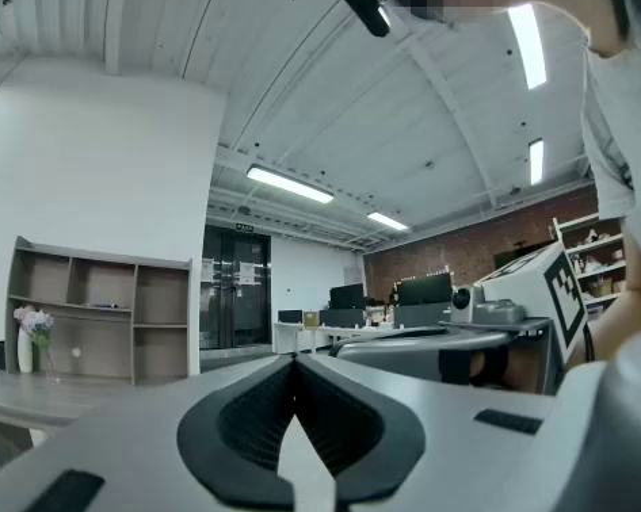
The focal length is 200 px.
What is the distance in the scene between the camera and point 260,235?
4542mm

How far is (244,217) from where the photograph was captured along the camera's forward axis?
12.796 feet

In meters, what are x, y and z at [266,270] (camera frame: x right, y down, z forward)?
(-1.210, 0.318, 4.440)

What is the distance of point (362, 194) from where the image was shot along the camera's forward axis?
3.621 metres

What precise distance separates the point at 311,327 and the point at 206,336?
6.599 feet

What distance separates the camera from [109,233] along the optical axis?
73.0 centimetres

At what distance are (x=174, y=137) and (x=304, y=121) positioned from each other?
1.397 m

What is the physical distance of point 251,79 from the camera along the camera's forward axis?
4.629 ft

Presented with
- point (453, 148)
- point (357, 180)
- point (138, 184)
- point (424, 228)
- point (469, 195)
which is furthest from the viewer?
point (424, 228)

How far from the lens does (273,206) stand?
3524 mm

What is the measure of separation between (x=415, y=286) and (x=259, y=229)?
342.4 cm

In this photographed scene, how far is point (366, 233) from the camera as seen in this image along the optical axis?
4.986m

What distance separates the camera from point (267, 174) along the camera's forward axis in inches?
81.97

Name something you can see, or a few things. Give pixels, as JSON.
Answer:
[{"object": "desk", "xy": [4, 393]}]

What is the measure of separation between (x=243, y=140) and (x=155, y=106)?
1.183 m

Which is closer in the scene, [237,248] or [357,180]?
[357,180]

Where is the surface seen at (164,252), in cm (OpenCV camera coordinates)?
(-84.3, -2.4, 92.3)

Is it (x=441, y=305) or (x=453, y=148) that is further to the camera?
(x=453, y=148)
